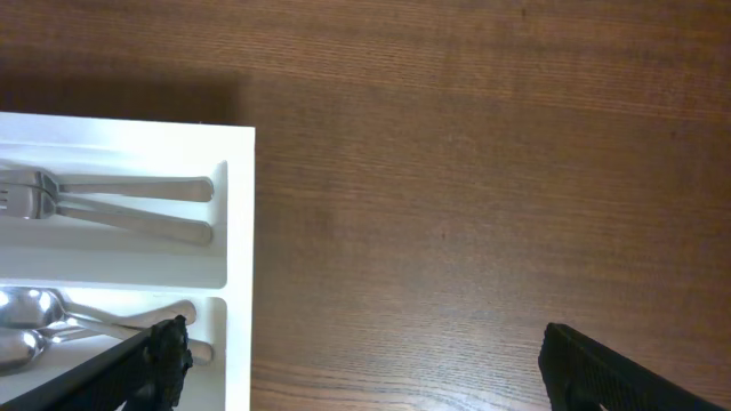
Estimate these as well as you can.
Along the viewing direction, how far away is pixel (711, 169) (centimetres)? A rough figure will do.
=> 31 cm
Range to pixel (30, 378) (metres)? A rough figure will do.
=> 0.31 m
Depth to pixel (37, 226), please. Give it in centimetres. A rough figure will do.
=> 31 cm
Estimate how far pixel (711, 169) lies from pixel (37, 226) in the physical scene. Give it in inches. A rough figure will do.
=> 22 in
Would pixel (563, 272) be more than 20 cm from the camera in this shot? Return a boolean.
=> True
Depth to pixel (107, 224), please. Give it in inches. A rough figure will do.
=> 12 in
